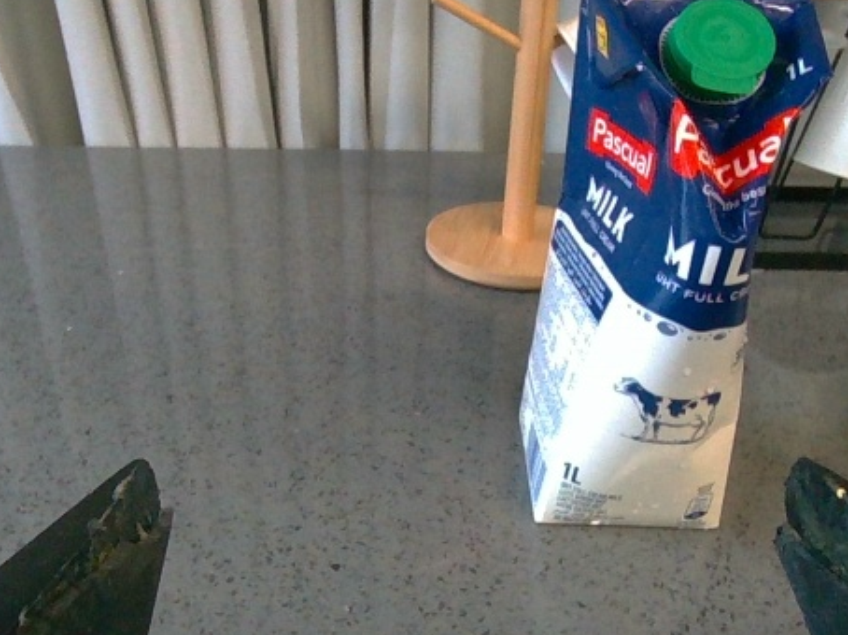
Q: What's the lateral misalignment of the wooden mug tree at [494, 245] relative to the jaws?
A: 0.061 metres to the right
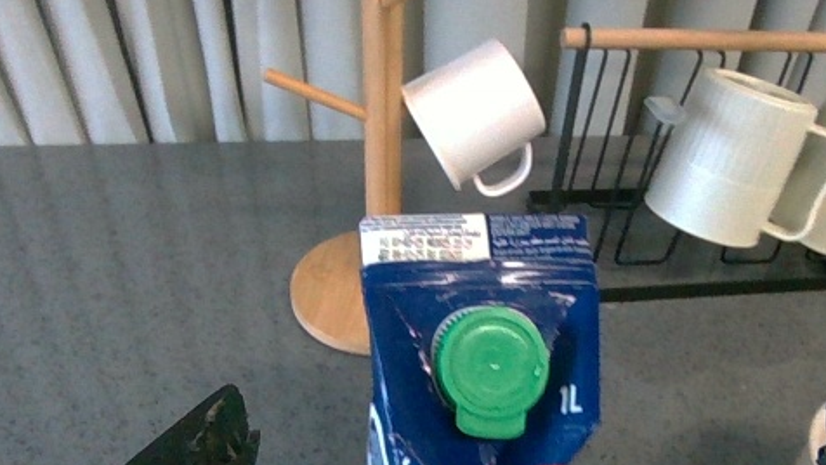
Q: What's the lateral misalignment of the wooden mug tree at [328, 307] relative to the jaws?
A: 0.096 metres to the left
